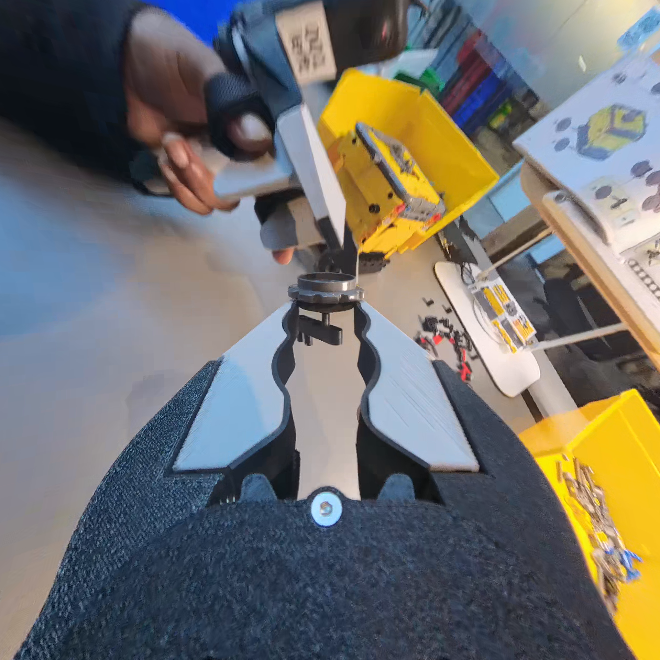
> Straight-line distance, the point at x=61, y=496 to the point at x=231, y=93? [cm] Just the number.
20.9
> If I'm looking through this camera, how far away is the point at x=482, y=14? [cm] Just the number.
356.8
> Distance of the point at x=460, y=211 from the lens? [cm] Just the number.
33.2
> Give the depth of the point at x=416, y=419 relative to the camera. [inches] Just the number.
2.9
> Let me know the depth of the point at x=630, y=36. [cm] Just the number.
259.5
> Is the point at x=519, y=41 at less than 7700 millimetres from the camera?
Yes.
